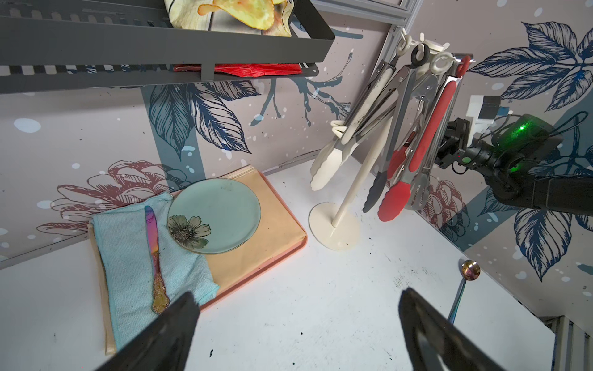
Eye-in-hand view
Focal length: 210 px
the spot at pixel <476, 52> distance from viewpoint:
50.6 centimetres
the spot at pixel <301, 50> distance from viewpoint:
29.5 centimetres
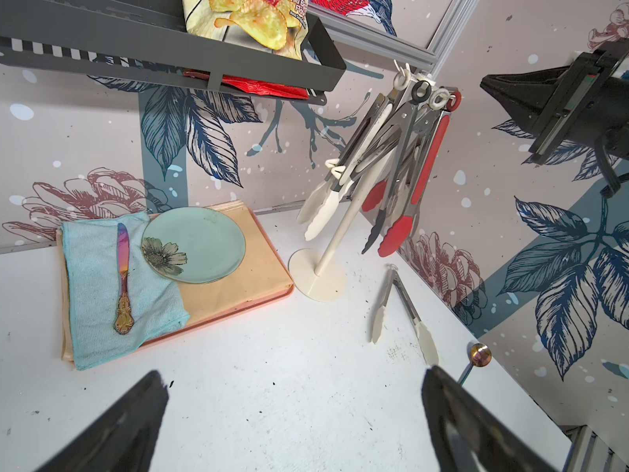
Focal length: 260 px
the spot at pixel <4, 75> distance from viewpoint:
30.8 centimetres
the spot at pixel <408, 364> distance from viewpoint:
54.8 centimetres
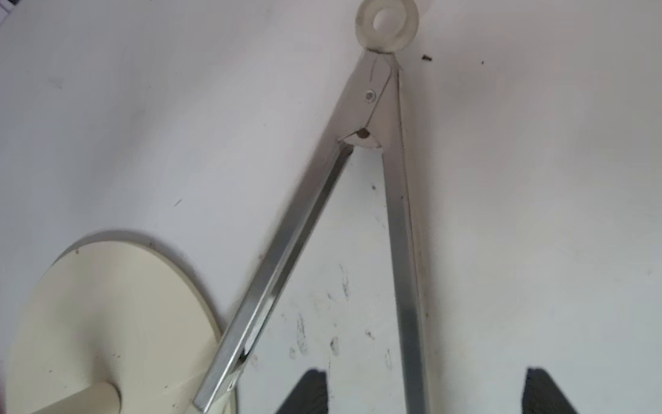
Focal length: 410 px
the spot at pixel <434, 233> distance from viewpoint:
15.2 centimetres
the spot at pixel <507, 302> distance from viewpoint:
14.0 centimetres
